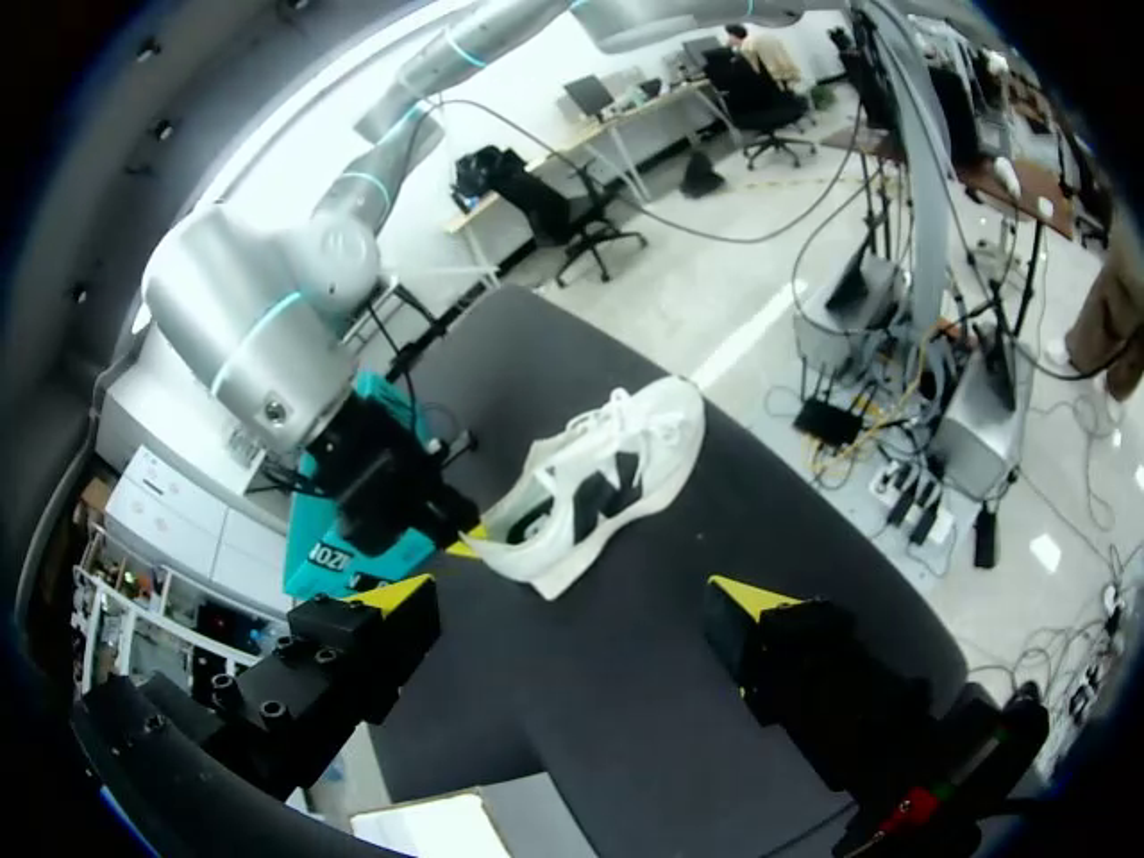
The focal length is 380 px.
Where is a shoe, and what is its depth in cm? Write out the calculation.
Location: (626, 456)
Endpoints: (557, 437), (628, 522)
Size in pixels = sqrt((628 - 557)^2 + (522 - 437)^2) = 111 px
True size: about 11.4 cm
Depth = focal length * true size / size in pixels = 380 * 11.4 / 111 = 39.0 cm
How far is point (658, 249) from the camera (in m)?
2.115
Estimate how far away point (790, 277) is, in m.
1.450
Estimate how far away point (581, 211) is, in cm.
195.8
